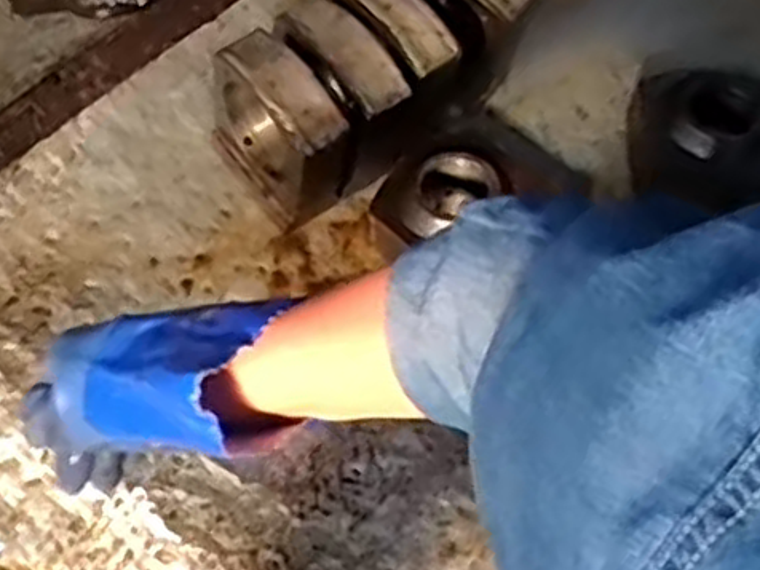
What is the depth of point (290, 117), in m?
1.008
